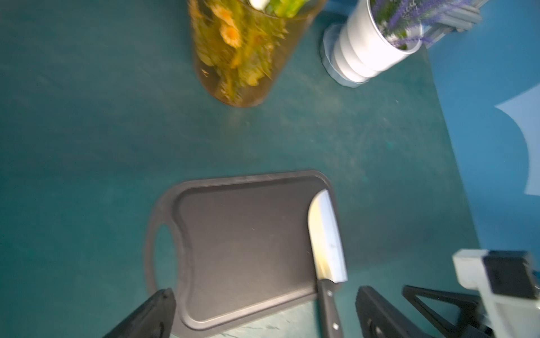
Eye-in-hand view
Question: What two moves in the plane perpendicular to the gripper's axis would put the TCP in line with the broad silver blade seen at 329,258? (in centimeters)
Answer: right 11.0 / down 17.6

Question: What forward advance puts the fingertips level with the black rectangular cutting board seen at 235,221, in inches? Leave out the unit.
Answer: 6.9

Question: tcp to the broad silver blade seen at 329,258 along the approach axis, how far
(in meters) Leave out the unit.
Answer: 0.177

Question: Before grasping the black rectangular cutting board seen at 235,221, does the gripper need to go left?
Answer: Yes

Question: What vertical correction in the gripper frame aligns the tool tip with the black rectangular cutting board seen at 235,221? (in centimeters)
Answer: down 9.8

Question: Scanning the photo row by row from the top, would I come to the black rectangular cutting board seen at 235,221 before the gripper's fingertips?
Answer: Yes

